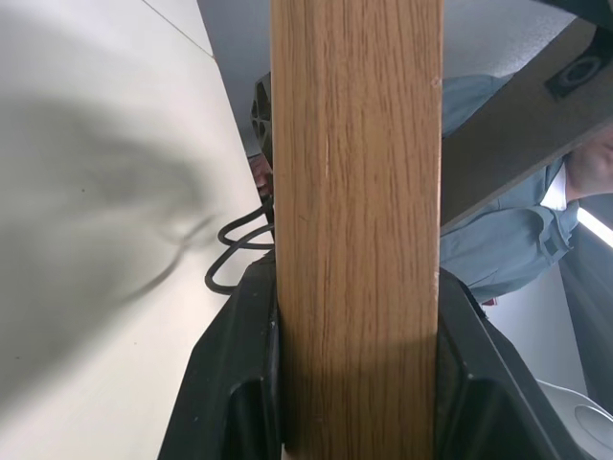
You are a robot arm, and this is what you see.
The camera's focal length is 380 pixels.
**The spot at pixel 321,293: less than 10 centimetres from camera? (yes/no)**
yes

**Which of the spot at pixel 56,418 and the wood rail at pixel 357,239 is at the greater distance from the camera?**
spot at pixel 56,418

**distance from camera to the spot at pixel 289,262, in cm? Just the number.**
6.8

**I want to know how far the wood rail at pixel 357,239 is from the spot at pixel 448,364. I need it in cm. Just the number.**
2.5

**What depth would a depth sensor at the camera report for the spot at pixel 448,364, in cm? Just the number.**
6.2

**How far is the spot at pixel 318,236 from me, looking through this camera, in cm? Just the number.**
6.6

